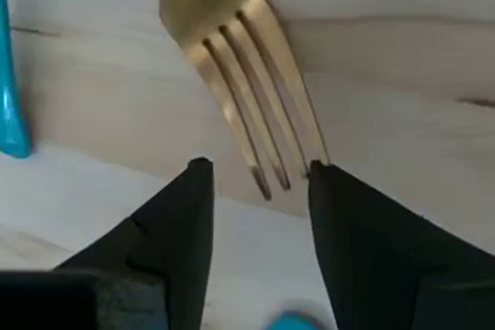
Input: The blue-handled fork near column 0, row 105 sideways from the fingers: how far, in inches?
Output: 3.3 in to the left
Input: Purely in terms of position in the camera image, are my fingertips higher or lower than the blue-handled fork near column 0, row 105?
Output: lower
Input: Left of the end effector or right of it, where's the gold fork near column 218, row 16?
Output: left
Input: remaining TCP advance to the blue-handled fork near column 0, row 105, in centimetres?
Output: about 4.8 cm
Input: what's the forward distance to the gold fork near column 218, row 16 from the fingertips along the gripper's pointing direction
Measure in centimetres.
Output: about 2.3 cm
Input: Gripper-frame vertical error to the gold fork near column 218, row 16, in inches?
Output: 1.4 in up
